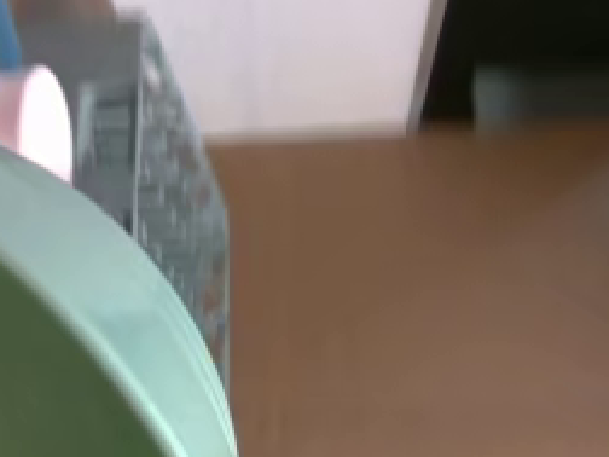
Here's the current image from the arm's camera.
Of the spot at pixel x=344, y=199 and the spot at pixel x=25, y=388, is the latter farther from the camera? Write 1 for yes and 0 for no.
0
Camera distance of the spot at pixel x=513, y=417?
1.096m
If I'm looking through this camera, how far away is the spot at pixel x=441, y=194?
1.198m
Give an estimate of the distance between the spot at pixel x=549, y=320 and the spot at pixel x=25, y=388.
1.095m
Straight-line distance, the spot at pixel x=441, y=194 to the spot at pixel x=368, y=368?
0.284m
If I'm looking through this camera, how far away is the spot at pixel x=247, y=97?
1.094m
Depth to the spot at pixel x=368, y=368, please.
1.119m
